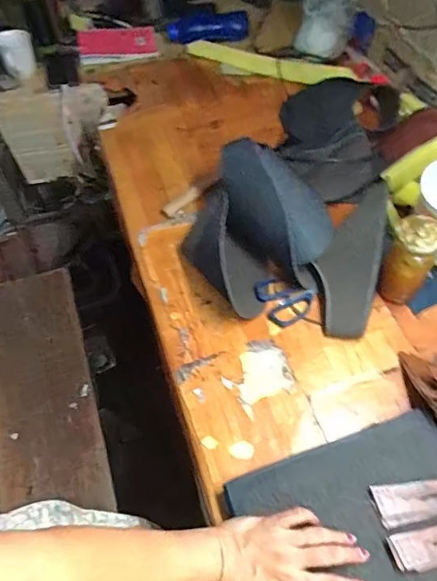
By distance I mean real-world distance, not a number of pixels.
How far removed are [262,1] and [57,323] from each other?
1.15 metres

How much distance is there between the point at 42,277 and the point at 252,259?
0.65 metres

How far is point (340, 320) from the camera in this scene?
2.230 ft

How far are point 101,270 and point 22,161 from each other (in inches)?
14.05

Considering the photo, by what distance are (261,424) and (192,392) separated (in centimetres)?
10.7

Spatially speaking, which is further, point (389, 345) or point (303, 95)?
point (303, 95)

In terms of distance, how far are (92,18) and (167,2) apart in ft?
0.75

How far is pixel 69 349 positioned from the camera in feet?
3.30

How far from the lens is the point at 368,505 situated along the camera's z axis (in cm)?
52.1

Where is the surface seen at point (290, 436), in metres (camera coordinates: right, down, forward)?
(0.094, 0.190, 0.595)

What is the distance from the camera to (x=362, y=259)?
2.269 ft

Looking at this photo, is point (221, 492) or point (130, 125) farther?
point (130, 125)

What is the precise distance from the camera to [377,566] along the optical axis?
19.16 inches

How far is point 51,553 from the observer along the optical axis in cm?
31.8

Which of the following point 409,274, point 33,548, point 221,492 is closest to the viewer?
point 33,548

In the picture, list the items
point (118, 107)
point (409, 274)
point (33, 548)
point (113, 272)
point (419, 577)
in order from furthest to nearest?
point (113, 272), point (118, 107), point (409, 274), point (419, 577), point (33, 548)

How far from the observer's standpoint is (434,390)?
1.877ft

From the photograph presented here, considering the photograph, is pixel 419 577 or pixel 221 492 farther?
pixel 221 492

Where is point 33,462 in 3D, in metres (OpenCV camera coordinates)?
(-0.350, 0.326, 0.871)

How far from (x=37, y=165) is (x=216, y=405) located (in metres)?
0.92

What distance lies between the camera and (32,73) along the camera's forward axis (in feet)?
3.68

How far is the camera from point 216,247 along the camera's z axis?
675 millimetres

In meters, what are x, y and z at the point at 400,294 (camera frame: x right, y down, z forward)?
(0.275, 0.007, 0.682)
